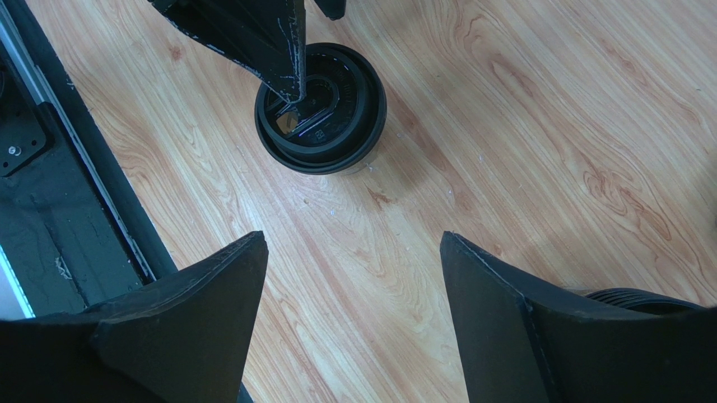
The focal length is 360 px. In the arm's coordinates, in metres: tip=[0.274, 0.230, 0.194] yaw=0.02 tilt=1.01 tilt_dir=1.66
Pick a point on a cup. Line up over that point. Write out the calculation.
Cup: at (324, 109)
Where the gripper would land: (379, 244)
Gap right in the picture ≈ -0.026 m
Gap up in the picture ≈ 0.084 m
Picture right, in the arm's axes = (cos(yaw), sin(yaw)) = (cos(0.02), sin(0.02)) = (1.000, 0.020)
Picture up, in the arm's axes = (-sin(yaw), cos(yaw)) = (-0.020, 1.000)
Move = gap right × picture right + gap up × picture up = -0.026 × (1.000, 0.020) + 0.084 × (-0.020, 1.000) = (-0.028, 0.083) m
Goal = tip + move = (0.274, 0.230) + (-0.028, 0.083) = (0.246, 0.313) m
Distance to move = √((-0.028)² + 0.083²) = 0.088 m
Lined up before moving (within 0.02 m)? 0.088 ≥ 0.02, so no
